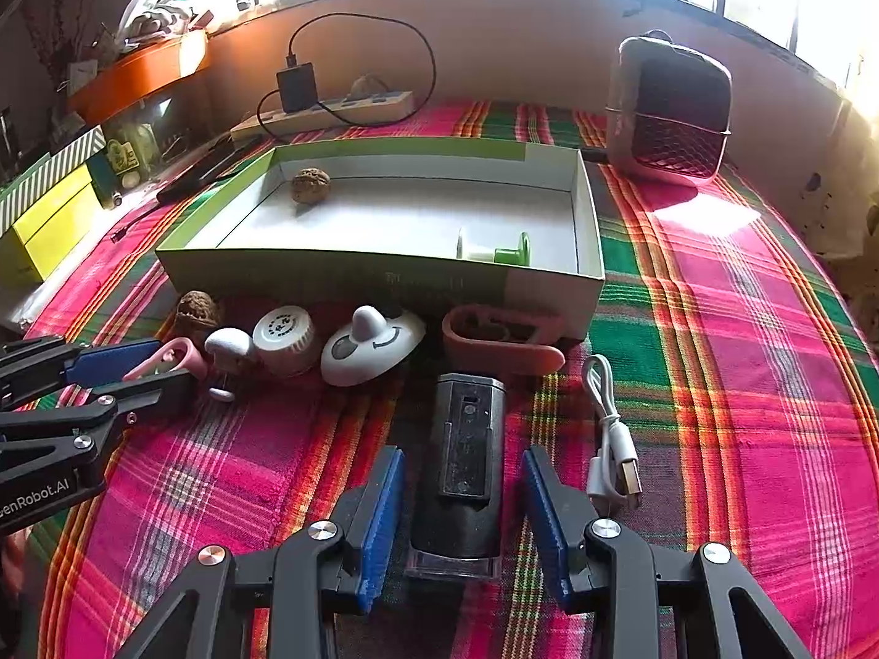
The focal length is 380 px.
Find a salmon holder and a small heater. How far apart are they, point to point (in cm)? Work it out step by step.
Salmon holder: at (499, 344), depth ~ 13.9 cm
Small heater: at (669, 115), depth ~ 22.3 cm
Offset in the image plane ~ 24.6 cm
Depth offset = 22.3 - 13.9 = 8.4 cm
Straight-line distance = sqrt(offset in the image plane**2 + depth offset**2) = sqrt(24.6**2 + 8.4**2) = 26.0 cm
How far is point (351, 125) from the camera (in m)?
0.383
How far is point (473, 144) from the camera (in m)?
0.232
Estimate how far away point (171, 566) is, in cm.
9.7
